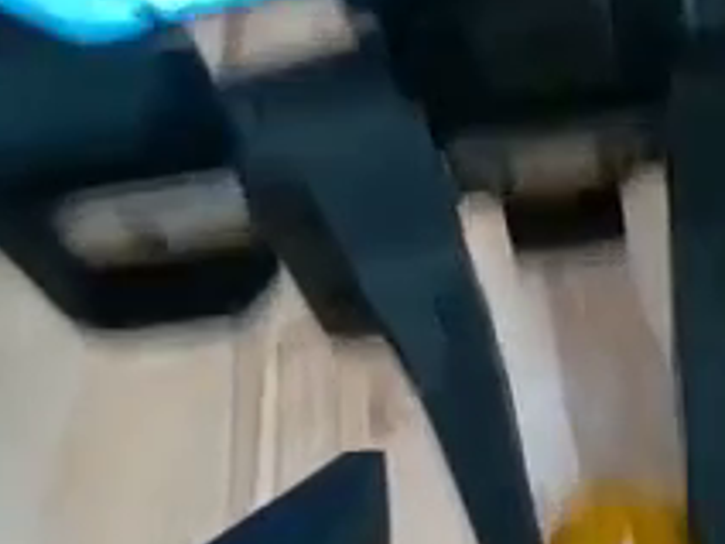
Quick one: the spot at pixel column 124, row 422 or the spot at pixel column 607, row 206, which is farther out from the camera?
spot at pixel column 124, row 422
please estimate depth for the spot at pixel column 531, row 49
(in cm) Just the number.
15.6
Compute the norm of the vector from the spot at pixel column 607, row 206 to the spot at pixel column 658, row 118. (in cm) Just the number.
3.1
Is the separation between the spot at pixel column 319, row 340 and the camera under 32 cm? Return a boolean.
false
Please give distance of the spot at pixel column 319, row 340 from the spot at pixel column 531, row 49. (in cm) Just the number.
32.0
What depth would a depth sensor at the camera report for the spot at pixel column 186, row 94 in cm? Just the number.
17.1
